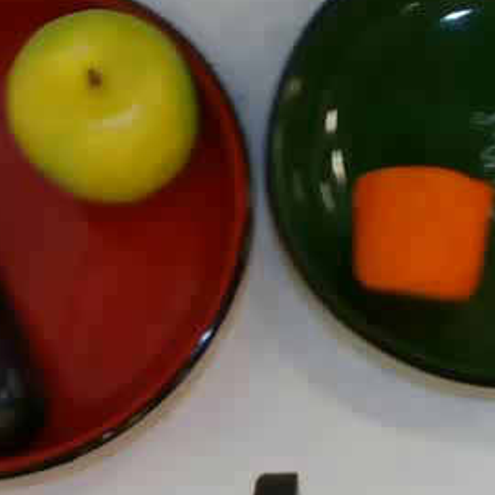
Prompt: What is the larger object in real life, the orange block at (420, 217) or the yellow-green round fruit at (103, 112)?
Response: the yellow-green round fruit

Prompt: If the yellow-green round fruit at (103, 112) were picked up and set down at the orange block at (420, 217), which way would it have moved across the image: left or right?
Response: right

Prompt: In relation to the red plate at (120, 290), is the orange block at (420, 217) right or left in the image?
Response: right

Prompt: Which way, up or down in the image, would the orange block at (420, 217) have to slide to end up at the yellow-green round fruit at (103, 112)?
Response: up

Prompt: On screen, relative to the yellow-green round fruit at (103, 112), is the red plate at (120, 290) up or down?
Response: down

